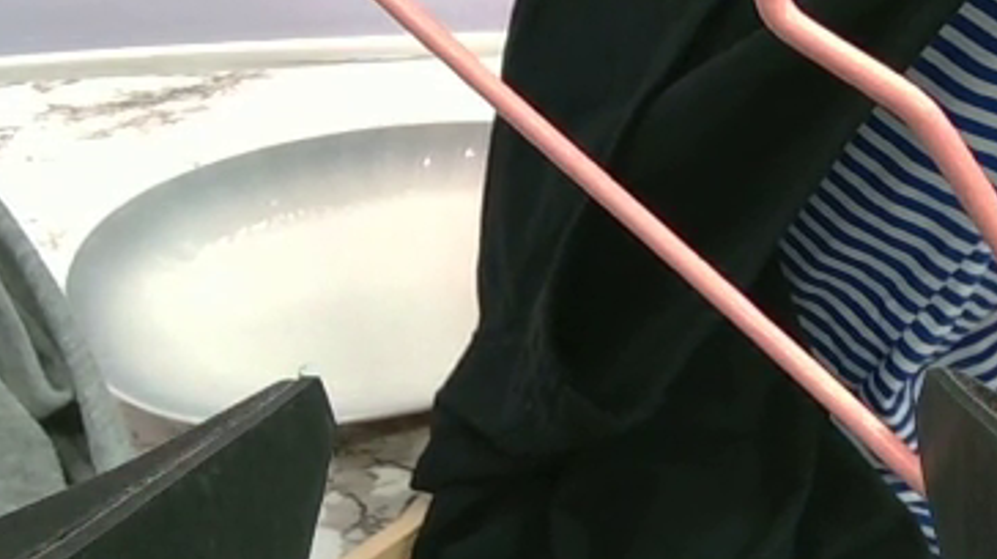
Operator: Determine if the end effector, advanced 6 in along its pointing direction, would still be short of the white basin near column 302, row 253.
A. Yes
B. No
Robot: A. Yes
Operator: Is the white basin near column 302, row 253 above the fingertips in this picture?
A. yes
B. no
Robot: A. yes
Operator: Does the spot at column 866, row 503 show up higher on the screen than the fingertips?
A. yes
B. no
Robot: B. no
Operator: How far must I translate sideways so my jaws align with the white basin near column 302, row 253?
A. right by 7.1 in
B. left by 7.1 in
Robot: B. left by 7.1 in
